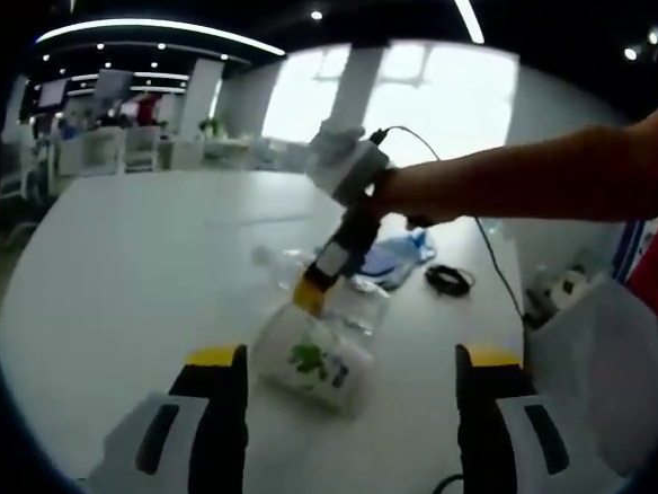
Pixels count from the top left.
I want to know how far the spot at pixel (446, 257) is from the camera.
A: 59.3cm
B: 370.7cm
C: 109.2cm
D: 201.2cm
Answer:
A
Camera distance of the spot at pixel (299, 399)?
A: 17.3cm
B: 8.3cm
Answer:
A
quick check: the spot at pixel (371, 69) or the spot at pixel (154, 217) closer to cam?
A: the spot at pixel (154, 217)
B: the spot at pixel (371, 69)
Answer:
A
If you measured straight from the spot at pixel (371, 69) to the spot at pixel (308, 133) with a ruler, what would you get?
A: 276.9cm
B: 140.1cm
C: 1081.4cm
D: 547.2cm
Answer:
B
What's the depth to the spot at pixel (352, 42)?
A: 60.0cm
B: 262.5cm
C: 125.5cm
Answer:
B
